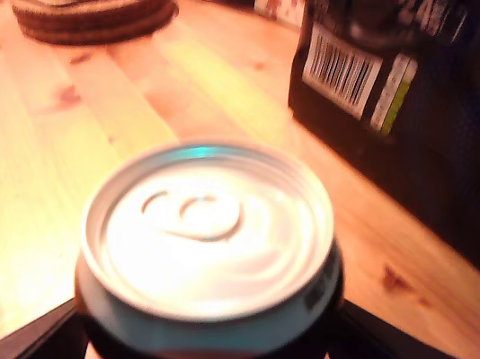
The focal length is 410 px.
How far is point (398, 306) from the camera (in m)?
0.197
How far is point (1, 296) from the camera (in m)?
0.211
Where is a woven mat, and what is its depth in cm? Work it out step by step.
Location: (91, 17)
Edges: (18, 22), (168, 22)
Apparent size = 168 − 18 = 150 px
True size ≈ 16.6 cm
Depth = focal length × true size ÷ apparent size = 410 × 16.6 ÷ 150 = 45.4 cm
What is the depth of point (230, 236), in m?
0.091
